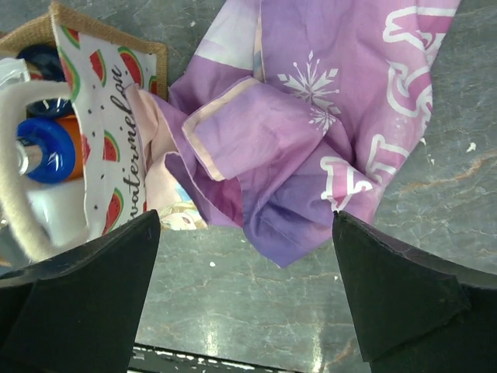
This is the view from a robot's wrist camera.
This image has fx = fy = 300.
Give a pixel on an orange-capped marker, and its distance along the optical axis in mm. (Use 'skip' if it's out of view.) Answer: skip
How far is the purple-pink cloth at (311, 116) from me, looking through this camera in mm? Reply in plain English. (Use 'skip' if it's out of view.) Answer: It's 276 mm away.
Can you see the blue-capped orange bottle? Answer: Yes.
